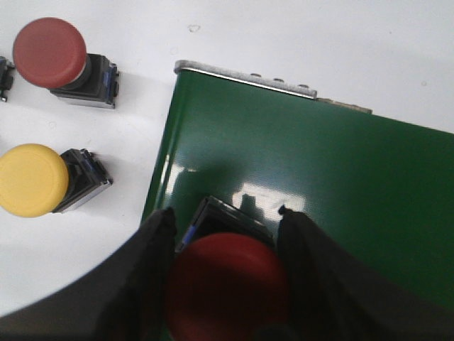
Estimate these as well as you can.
The red button near (50, 50): how wide in centimetres?
roughly 3.7 cm
At what distance from the camera does the red button near (50, 50) appear in centimetres?
roughly 18.6 cm
Estimate the distance from the camera to the yellow button near (33, 172). Measure in centimetres.
roughly 18.0 cm
